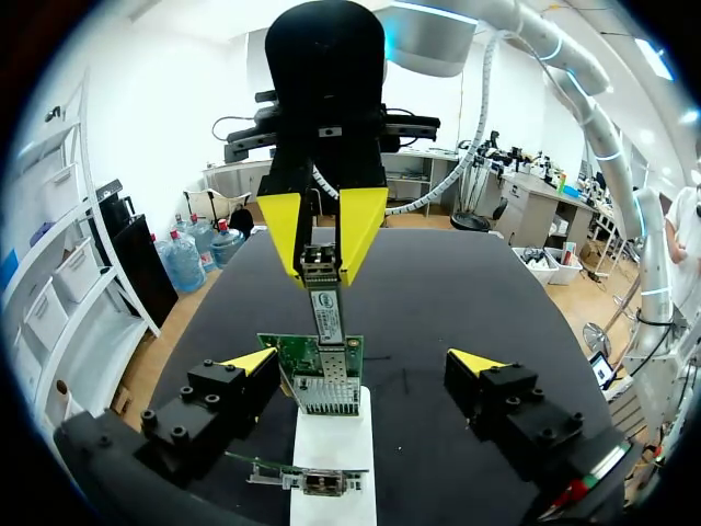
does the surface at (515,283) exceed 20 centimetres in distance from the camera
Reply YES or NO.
YES
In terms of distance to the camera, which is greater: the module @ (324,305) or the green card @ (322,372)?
The green card, it's more distant.
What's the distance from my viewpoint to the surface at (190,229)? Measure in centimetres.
The surface at (190,229) sits about 144.7 centimetres away.
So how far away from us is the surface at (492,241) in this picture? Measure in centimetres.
Looks like 54.4 centimetres.
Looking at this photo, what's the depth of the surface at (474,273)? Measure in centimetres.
I'd estimate 43.1 centimetres.
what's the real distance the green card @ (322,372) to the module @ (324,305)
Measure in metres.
Around 0.076 metres.
